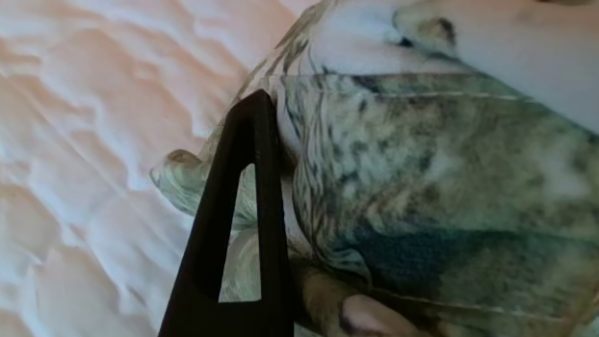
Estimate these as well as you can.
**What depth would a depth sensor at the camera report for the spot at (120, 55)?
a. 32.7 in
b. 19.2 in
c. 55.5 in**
b.

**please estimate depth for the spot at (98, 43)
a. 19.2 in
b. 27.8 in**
a.

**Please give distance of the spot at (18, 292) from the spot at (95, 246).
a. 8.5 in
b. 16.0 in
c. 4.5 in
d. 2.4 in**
d.

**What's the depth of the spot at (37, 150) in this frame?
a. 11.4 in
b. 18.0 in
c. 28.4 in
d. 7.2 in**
b.

